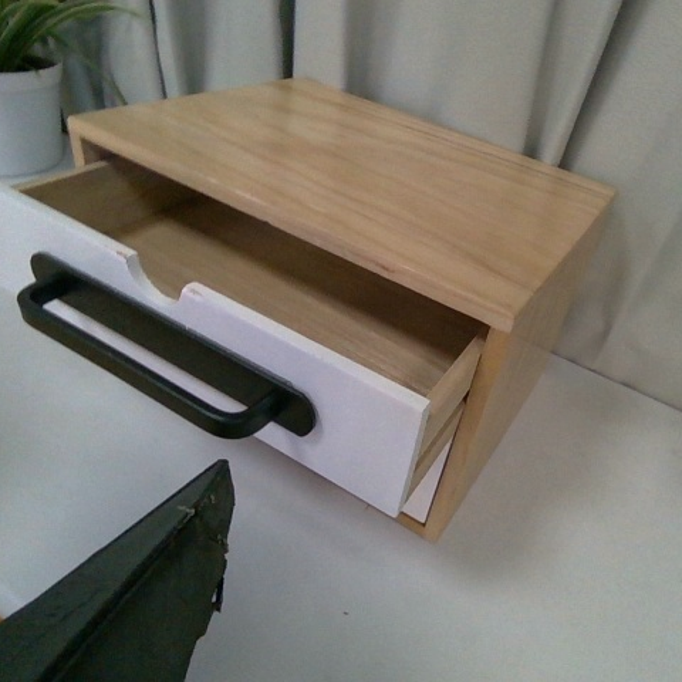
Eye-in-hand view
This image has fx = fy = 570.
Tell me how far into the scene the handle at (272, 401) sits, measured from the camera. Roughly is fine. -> The camera is 27 centimeters from the handle at (272, 401).
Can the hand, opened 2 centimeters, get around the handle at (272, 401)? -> no
